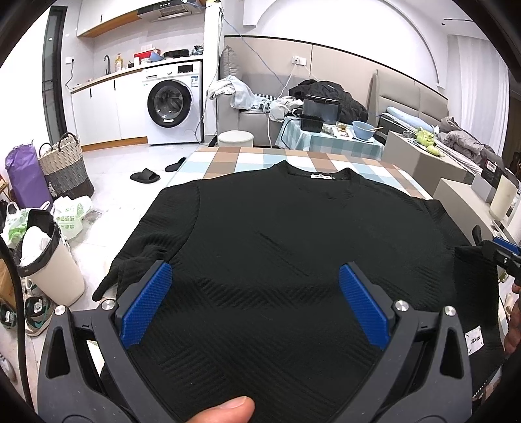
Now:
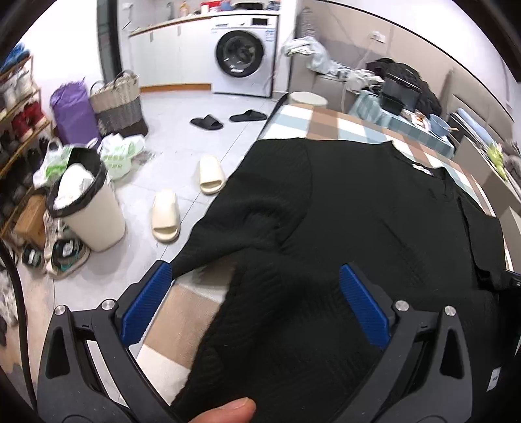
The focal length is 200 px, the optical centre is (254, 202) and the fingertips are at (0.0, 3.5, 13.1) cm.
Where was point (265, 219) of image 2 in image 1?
[154, 246]
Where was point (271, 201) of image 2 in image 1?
[162, 233]
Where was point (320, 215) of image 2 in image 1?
[204, 237]
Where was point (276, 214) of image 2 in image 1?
[164, 242]
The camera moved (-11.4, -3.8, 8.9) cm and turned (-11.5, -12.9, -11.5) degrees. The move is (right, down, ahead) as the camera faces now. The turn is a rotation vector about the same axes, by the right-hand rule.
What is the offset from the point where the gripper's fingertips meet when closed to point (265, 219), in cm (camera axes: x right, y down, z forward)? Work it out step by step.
Match in image 1: (154, 246)
Lens distortion: too large to triangulate
Estimated depth ≈ 26.1 cm
Right of the camera = (x − centre x) × depth / focal length = (265 − 254) × 26.1 / 200 = 1.4 cm
Down from the camera = (y − centre y) × depth / focal length = (219 − 202) × 26.1 / 200 = 2.2 cm
Offset = (right, down, depth) − fingertips = (1.4, 2.2, 26.1) − (0.0, 3.5, 13.1) = (1.4, -1.3, 13.0) cm
Between the fingers? no
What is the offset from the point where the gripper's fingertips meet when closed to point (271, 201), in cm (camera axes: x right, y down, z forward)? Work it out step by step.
Match in image 1: (162, 233)
Lens distortion: too large to triangulate
Estimated depth ≈ 28.6 cm
Right of the camera = (x − centre x) × depth / focal length = (271 − 254) × 28.6 / 200 = 2.4 cm
Down from the camera = (y − centre y) × depth / focal length = (201 − 202) × 28.6 / 200 = -0.1 cm
Offset = (right, down, depth) − fingertips = (2.4, -0.1, 28.6) − (0.0, 3.5, 13.1) = (2.4, -3.6, 15.5) cm
Between the fingers? no
